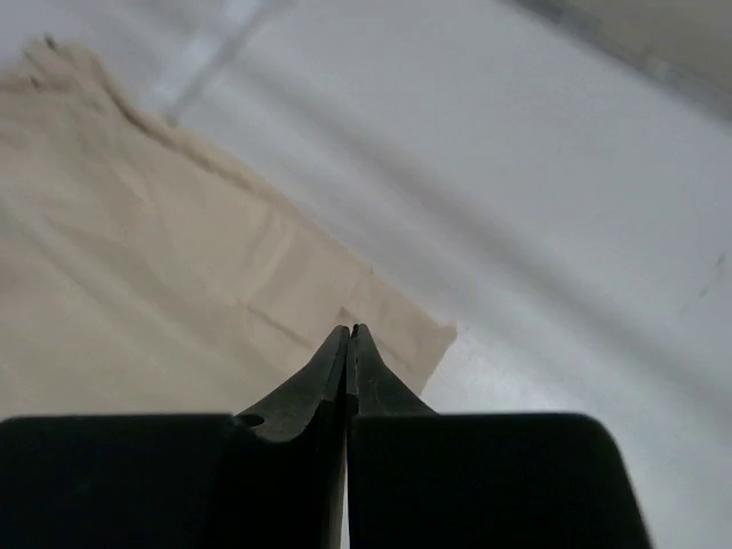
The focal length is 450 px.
### Say how far the point at (450, 25) is from the point at (358, 151).
[A] 0.16 m [B] 0.09 m
A

### Please report how much more distance separates the camera from the point at (450, 25) than from the point at (32, 504).
[A] 0.79 m [B] 0.39 m
B

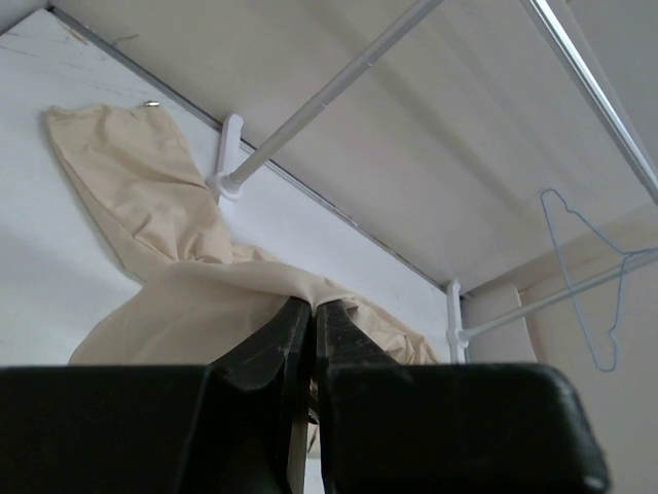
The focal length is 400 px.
### Say how far the point at (404, 184) is from the point at (344, 397).
[A] 0.90 m [B] 0.42 m
A

### Please report how much more distance separates the camera from the point at (311, 66) than from the point at (344, 397).
[A] 0.67 m [B] 1.08 m
A

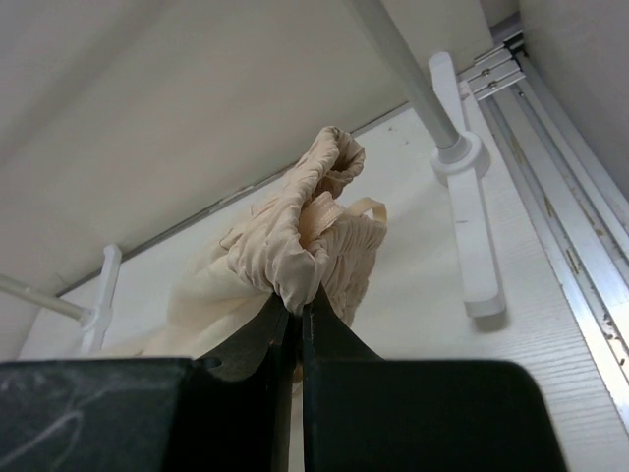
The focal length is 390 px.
### Say how far the point at (412, 254) is from the point at (208, 78).
[A] 0.69 m [B] 0.21 m [C] 0.38 m
C

### Please report how much more distance separates the camera from the point at (99, 179) than from the point at (227, 22).
[A] 0.21 m [B] 0.29 m
A

